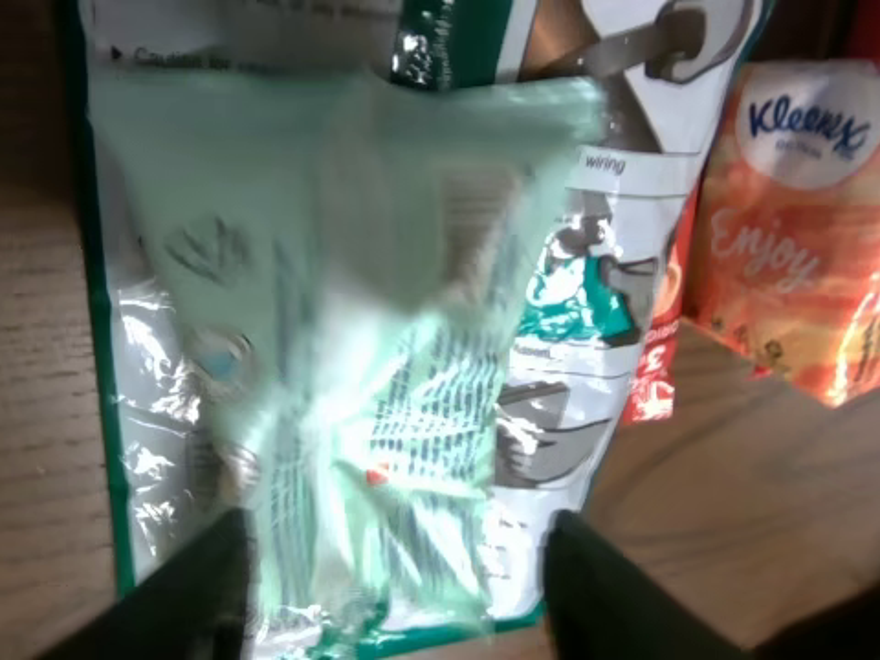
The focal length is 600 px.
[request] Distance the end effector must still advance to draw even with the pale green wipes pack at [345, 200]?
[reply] 2.6 cm.
